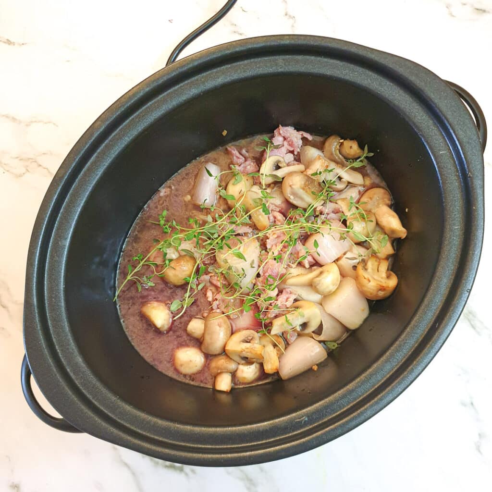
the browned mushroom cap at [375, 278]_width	3.4 cm
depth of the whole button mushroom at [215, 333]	52.9 cm
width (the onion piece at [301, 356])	2.4 cm
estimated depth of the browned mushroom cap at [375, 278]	51.8 cm
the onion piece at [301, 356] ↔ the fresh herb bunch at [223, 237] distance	11.3 cm
